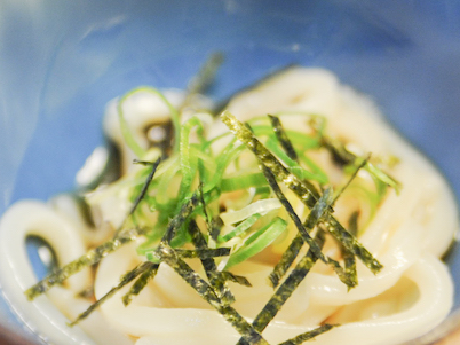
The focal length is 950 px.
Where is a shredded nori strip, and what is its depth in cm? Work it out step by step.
Position in the image: (300, 190)
Opposite edges: (222, 112), (378, 271)
Size in pixels = √((378 - 222)² + (271 - 112)²) = 223 px
True size ≈ 4.1 cm
Depth = focal length · true size / size in pixels = 950 · 4.1 / 223 = 17.5 cm
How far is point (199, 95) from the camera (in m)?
0.229
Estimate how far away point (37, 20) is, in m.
0.214
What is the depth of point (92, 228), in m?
0.201
